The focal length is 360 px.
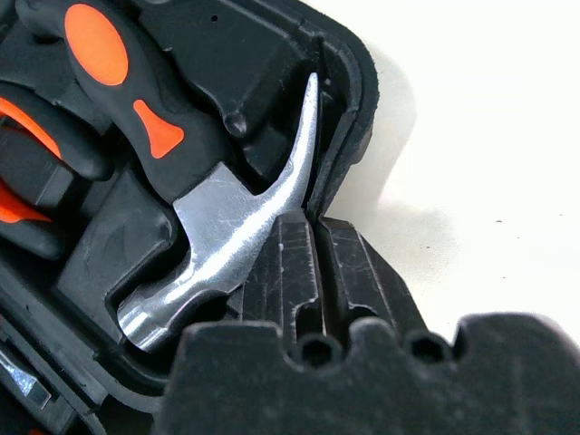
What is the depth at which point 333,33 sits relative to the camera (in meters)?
0.109

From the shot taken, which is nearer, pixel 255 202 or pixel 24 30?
pixel 255 202

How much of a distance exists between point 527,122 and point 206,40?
107 mm

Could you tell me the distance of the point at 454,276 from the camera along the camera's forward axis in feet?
0.357

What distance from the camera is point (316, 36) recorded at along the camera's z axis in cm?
11.0

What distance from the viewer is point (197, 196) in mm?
109

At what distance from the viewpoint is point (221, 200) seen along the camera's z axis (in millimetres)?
107

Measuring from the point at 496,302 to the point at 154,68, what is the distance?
130 mm

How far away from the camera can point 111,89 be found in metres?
0.118

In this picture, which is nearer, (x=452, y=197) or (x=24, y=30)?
(x=452, y=197)

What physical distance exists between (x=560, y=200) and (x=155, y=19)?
0.146 meters

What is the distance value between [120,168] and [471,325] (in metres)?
0.123

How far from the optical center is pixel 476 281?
0.107 meters

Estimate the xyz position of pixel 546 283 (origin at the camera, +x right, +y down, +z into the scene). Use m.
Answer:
(0.075, 0.020, 0.103)

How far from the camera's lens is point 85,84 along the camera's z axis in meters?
0.123

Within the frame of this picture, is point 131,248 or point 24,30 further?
point 24,30

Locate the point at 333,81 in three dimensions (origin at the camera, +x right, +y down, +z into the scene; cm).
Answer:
(1.5, -4.3, 11.3)

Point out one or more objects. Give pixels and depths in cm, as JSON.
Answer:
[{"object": "hammer", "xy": [227, 236], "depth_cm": 10.5}]
